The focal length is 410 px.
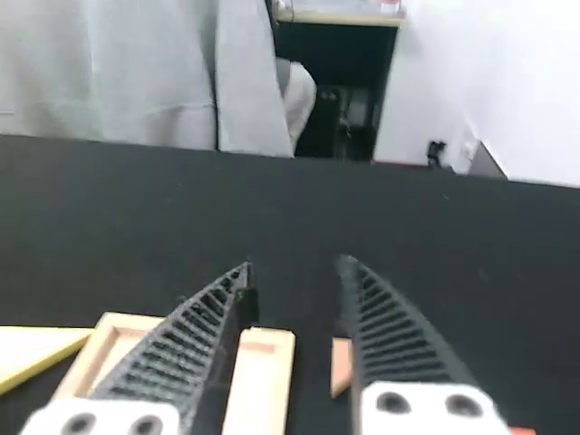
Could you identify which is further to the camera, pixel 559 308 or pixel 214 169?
pixel 214 169

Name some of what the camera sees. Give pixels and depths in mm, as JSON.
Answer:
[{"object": "small tan triangle", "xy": [340, 365], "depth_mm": 238}]

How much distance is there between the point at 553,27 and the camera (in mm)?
711

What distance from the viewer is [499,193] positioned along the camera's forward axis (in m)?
0.393

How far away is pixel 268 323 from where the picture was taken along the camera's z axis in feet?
0.874

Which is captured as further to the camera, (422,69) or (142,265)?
(422,69)

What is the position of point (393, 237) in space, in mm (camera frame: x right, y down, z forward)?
(90, 22, 339)

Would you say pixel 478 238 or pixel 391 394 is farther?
pixel 478 238

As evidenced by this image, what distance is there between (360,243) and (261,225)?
0.086 m

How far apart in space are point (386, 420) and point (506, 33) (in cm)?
97.4

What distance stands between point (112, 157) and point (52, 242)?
0.476 feet

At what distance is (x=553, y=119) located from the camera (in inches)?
27.77

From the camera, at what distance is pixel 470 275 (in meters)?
0.303

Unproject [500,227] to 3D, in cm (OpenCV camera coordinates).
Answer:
(18.3, 1.4, 35.1)

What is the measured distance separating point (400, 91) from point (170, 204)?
1.003m

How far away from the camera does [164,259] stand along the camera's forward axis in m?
0.332

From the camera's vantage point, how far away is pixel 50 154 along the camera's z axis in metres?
0.471

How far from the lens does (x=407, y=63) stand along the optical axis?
3.895ft
